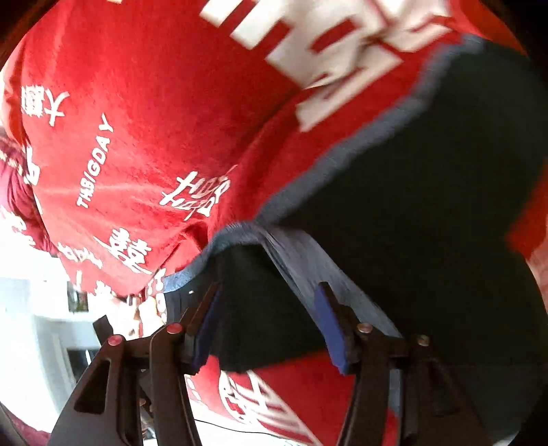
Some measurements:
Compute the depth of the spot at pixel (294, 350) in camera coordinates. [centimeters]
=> Close to 20.3 cm.
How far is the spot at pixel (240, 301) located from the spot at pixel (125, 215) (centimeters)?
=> They're about 33.1 cm apart.
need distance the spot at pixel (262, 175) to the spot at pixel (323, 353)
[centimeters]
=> 23.3 cm or so.
